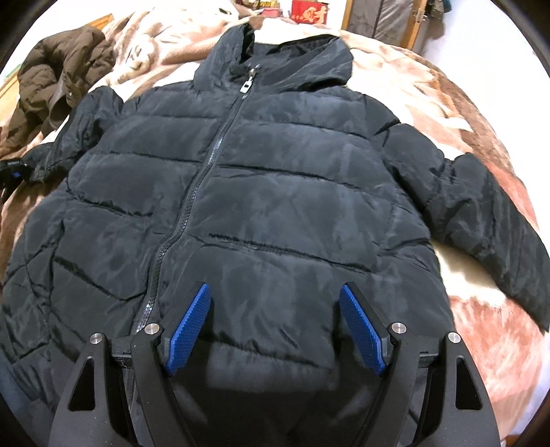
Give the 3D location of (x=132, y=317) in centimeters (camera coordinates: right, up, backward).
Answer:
(-10.7, -6.6, -12.5)

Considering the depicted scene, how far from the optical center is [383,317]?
80 millimetres

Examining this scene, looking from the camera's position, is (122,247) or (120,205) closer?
(122,247)

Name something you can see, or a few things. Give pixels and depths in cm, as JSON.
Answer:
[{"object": "black hooded puffer jacket", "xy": [261, 192], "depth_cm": 18.1}]

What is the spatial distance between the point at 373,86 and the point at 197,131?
0.389 m

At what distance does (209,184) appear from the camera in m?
0.191

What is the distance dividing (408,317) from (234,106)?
30.2 cm

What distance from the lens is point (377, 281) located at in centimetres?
14.0

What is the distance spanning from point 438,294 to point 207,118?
0.310 meters

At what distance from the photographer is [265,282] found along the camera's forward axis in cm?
14.0

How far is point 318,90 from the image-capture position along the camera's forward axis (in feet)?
0.818

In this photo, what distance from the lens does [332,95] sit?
0.245 meters

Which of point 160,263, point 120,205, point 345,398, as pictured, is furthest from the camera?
point 120,205

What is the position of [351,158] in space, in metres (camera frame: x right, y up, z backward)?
(0.081, 0.076, -0.203)

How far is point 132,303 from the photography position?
130mm

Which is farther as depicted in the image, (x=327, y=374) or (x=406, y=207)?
(x=406, y=207)

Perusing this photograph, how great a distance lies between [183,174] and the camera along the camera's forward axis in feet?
0.644

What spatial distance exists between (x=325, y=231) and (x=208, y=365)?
12.9cm
